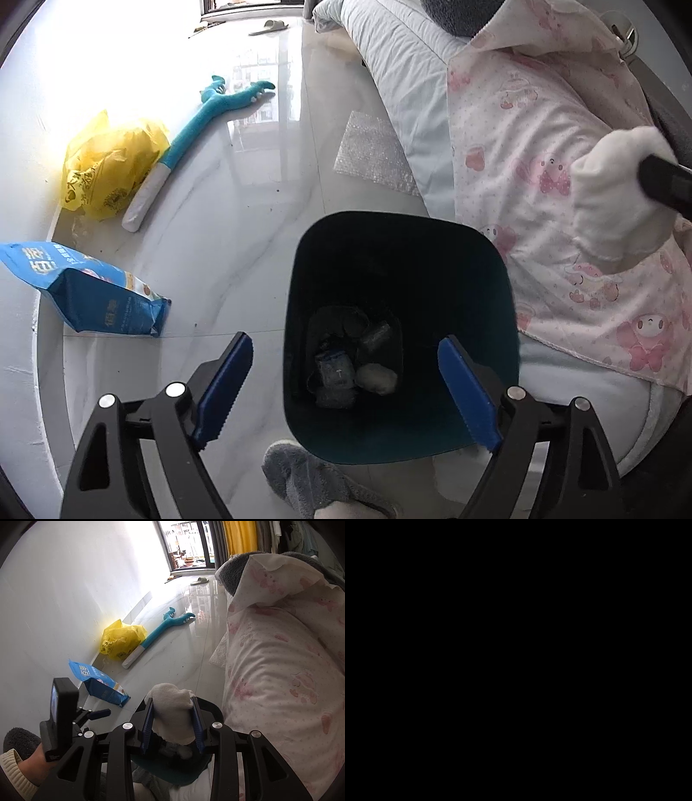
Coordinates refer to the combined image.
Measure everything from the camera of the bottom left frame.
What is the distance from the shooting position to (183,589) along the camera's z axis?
1364 mm

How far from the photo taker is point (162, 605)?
122.0 cm

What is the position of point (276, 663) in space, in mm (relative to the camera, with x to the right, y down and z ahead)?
(157, -5, 154)

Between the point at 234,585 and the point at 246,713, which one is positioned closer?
the point at 246,713

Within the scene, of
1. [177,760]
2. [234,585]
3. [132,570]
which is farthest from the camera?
[132,570]

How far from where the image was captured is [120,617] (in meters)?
1.03

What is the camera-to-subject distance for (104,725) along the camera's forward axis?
24.90 inches

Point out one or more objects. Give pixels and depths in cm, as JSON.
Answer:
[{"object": "white cloth wad", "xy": [171, 702], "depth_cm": 10.0}]

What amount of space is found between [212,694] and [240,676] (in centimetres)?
40.2

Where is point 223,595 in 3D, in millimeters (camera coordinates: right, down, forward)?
(509, -698, 1104)

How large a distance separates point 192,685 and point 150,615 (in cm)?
80.9

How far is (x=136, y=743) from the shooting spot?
0.07m

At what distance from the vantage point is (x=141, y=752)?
63 millimetres

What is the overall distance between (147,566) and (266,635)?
1.59 m

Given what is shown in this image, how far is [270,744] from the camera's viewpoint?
0.162 ft

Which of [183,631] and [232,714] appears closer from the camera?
[232,714]

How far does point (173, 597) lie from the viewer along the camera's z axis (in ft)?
4.19

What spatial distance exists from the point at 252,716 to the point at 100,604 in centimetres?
104.6
